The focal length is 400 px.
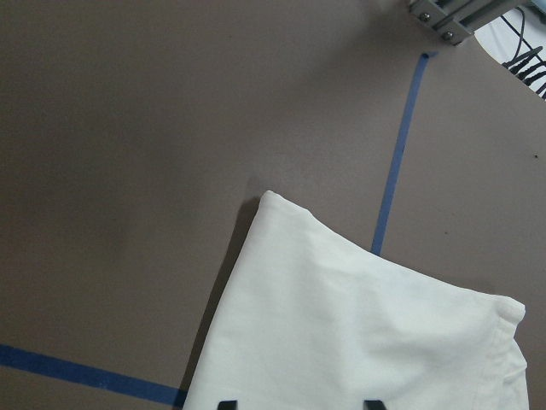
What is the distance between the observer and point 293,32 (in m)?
0.322

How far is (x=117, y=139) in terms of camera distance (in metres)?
0.251

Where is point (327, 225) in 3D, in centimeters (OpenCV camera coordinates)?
(4.2, 1.4, 31.2)

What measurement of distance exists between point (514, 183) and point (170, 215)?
364mm

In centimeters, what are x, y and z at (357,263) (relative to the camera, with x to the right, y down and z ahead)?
(6.8, 4.5, 31.9)

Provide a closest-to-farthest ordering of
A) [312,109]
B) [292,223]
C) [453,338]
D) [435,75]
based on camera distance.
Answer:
[292,223] → [312,109] → [453,338] → [435,75]

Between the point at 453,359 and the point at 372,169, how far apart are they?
0.183 meters

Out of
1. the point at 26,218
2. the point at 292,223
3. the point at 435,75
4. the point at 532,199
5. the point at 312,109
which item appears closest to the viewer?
the point at 26,218

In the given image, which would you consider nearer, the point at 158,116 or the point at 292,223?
the point at 158,116

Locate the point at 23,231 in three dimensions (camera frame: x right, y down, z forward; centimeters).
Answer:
(-14.0, 1.3, 22.2)

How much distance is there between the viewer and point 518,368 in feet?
1.255

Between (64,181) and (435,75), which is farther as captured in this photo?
(435,75)

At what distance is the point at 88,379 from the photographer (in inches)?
8.90

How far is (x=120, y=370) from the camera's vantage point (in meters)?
0.234

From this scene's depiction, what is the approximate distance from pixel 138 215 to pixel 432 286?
25.4 cm

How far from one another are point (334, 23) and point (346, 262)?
0.671ft

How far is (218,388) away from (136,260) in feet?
0.316

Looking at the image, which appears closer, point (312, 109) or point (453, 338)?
point (312, 109)

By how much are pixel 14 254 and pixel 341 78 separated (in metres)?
0.271

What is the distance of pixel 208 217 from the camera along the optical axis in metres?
0.271

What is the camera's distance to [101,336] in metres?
0.232

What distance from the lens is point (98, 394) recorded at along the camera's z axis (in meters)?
0.227

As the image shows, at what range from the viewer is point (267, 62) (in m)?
0.308
